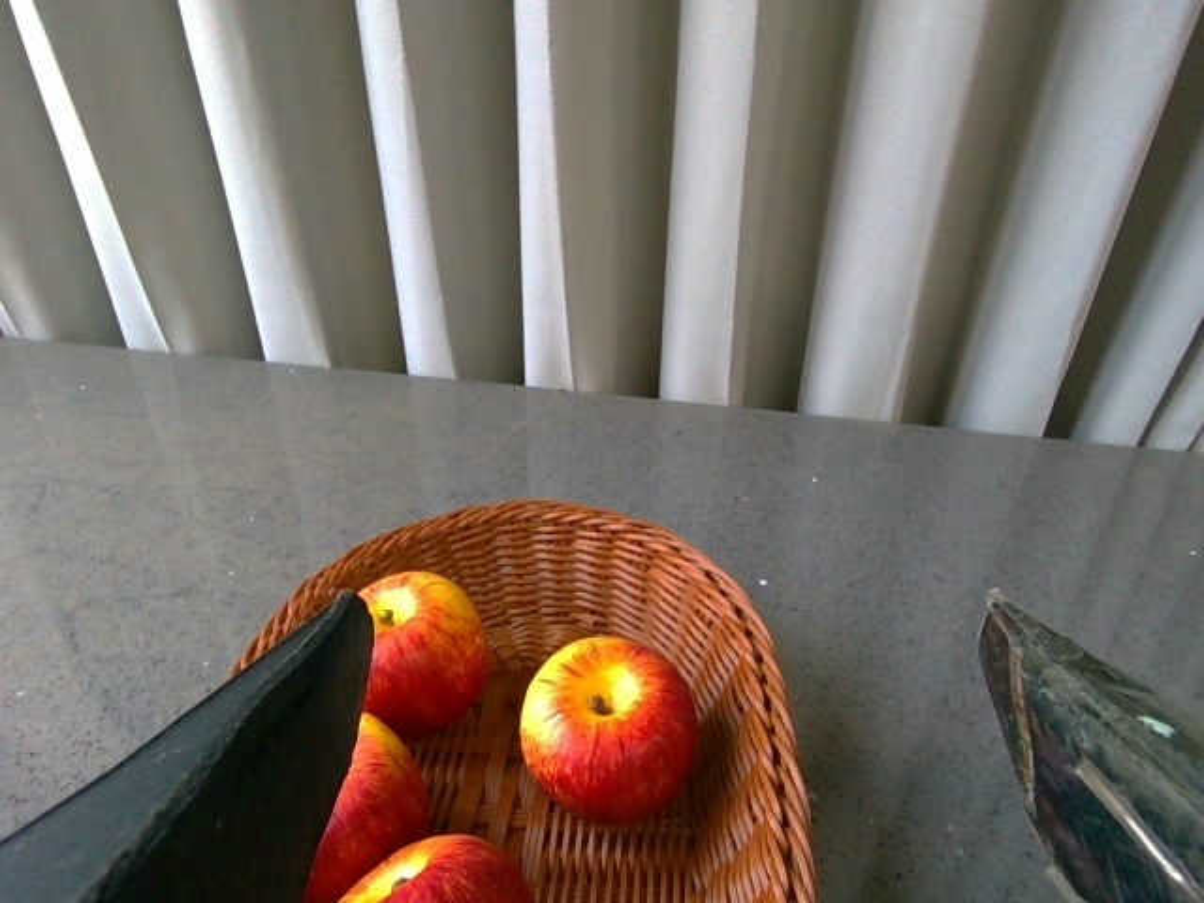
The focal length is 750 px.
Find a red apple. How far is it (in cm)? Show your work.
Pixel: (608, 723)
Edge pixels: (528, 688), (689, 769)
Apparent size = √((689 - 528)² + (769 - 688)²) = 180 px
Actual size ≈ 7.0 cm
Distance = focal length · actual size / apparent size = 750 · 7.0 / 180 = 29.2 cm
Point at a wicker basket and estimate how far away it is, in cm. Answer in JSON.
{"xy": [554, 572], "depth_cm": 42.0}
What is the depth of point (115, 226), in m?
0.690
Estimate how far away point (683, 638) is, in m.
0.377
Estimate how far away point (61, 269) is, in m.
0.768
